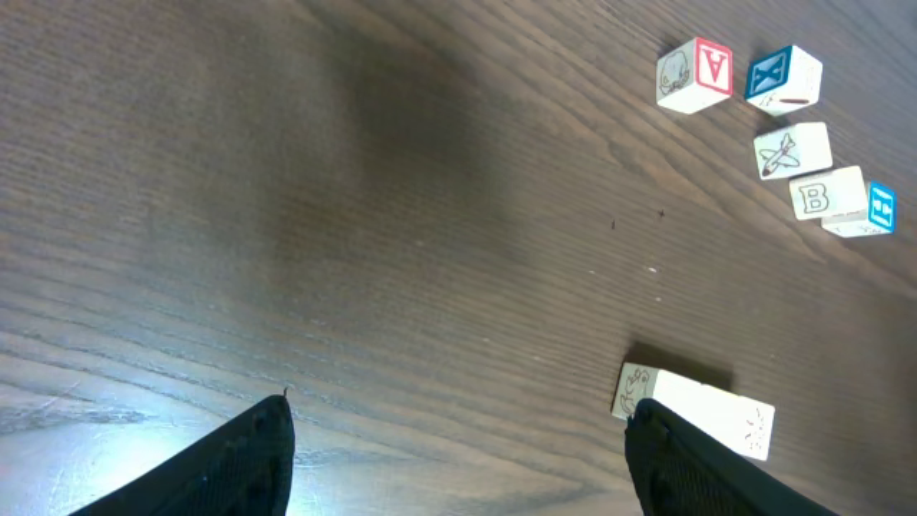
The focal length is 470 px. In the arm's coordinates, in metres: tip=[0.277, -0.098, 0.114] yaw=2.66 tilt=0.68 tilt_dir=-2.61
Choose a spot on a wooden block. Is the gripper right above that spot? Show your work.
Wooden block: pixel (794, 148)
Going straight down, the gripper lands at: (349, 359)
Gap right in the picture: about 0.272 m
Gap up in the picture: about 0.130 m
Picture right, in the arm's axes = (cos(yaw), sin(yaw)) = (cos(2.66), sin(2.66)) = (-0.886, 0.463)
Picture up, in the arm's axes = (-sin(yaw), cos(yaw)) = (-0.463, -0.886)
Move = gap right * picture right + gap up * picture up = 0.272 * (-0.886, 0.463) + 0.130 * (-0.463, -0.886) = (-0.301, 0.011) m
Goal = tip + move = (0.277, -0.098) + (-0.301, 0.011) = (-0.024, -0.087) m
Distance to move = sqrt((-0.301)^2 + 0.011^2) = 0.301 m
Lined up (within 0.02 m)? 0.301 >= 0.02, so no
